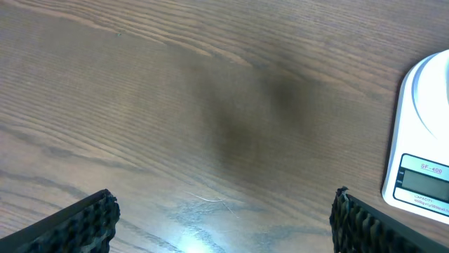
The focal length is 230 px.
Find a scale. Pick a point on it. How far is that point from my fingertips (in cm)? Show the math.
Where the fingertips would meet: at (224, 207), depth ≈ 9.5 cm
Scale: at (415, 190), depth ≈ 25.8 cm
Forward = object depth − fingertip depth = 25.8 − 9.5 = 16.3 cm
Right of the fingertips ≈ 21.7 cm
Down from the fingertips ≈ 3.9 cm
Straight-line distance = √(forward² + right² + down²) = √(16.3² + 21.7² + 3.9²) = 27.4 cm
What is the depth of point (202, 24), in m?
0.353
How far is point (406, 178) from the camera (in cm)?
26.1
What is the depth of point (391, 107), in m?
0.304
